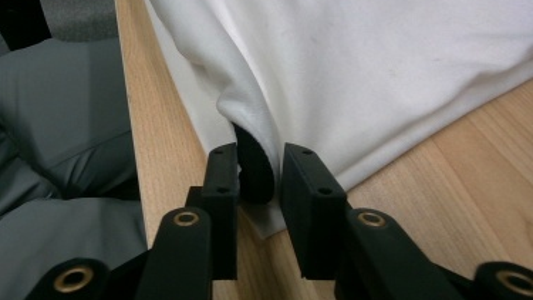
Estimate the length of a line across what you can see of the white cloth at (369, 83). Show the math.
Real size ≈ 15.0 cm
Edges: (176, 83), (518, 83)
Size in pixels = 518 - 176 = 342 px
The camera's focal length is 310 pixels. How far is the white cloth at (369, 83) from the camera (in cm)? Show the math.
Distance = focal length * real size / size in pixels = 310 * 15.0 / 342 = 13.6 cm
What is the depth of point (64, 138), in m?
0.322
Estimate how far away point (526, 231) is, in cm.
10.3
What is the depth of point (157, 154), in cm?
12.7
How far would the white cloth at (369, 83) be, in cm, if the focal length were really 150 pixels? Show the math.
Distance = focal length * real size / size in pixels = 150 * 15.0 / 342 = 6.6 cm
